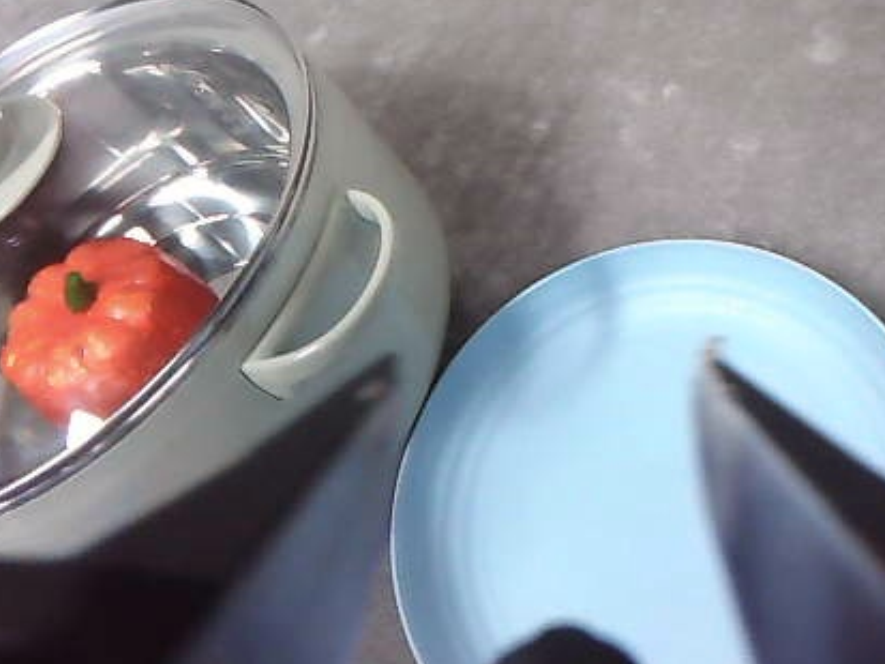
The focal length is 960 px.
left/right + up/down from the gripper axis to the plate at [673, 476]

47 mm right; 158 mm down

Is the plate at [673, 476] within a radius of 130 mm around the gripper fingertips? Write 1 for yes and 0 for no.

0

